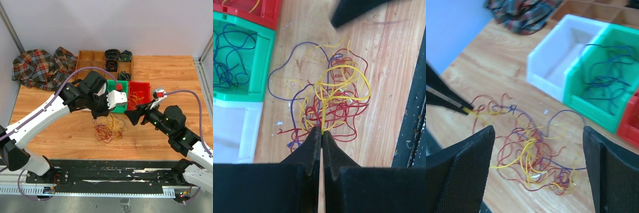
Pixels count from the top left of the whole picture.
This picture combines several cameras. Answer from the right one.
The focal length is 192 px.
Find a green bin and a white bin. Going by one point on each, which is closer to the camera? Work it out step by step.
Green bin: pixel (591, 106), depth ~ 34.5 cm
White bin: pixel (544, 84), depth ~ 42.0 cm
Compare the depths: 34.5 < 42.0
Closer to the camera: green bin
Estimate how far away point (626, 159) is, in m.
0.080
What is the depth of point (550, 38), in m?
0.440
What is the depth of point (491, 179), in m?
0.402
